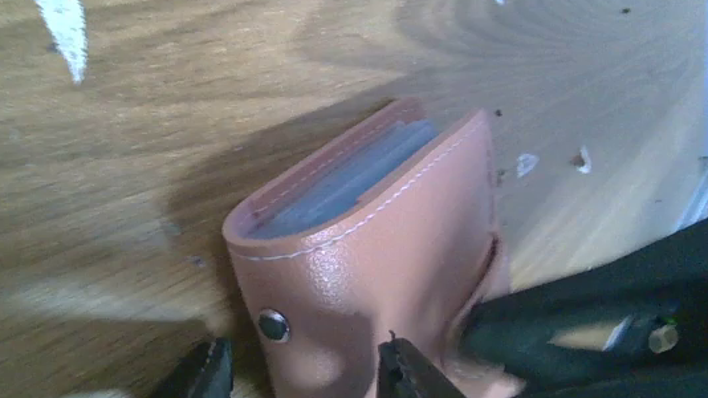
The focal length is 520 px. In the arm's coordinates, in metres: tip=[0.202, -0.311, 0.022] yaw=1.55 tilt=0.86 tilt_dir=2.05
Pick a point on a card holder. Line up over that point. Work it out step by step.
Card holder: at (407, 223)
Going straight down, the gripper lands at: (303, 373)
Offset right in the image ≈ 0.019 m
Offset up in the image ≈ 0.026 m
Image right, in the arm's axes = (cos(yaw), sin(yaw)) = (cos(1.55), sin(1.55)) = (0.021, 1.000)
Image up, in the arm's axes = (-sin(yaw), cos(yaw)) = (-1.000, 0.021)
Move = offset right × image right + offset up × image up = 0.019 × (0.021, 1.000) + 0.026 × (-1.000, 0.021) = (-0.026, 0.020) m
New position = tip + move = (0.202, -0.311) + (-0.026, 0.020) = (0.176, -0.291) m
Length of the move = √((-0.026)² + 0.020²) = 0.033 m
Lined up before moving (within 0.02 m)? 0.033 ≥ 0.02, so no
